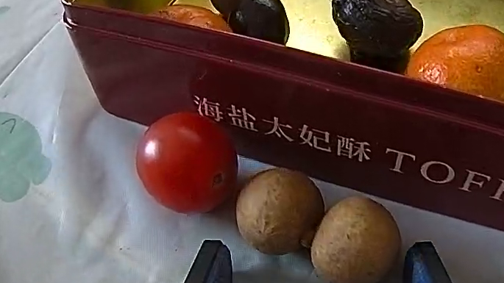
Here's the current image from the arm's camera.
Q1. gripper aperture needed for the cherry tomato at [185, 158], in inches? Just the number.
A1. 1.2

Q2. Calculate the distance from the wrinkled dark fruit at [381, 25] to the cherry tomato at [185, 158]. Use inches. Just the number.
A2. 3.4

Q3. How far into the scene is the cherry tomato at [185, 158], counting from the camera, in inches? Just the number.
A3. 4.8

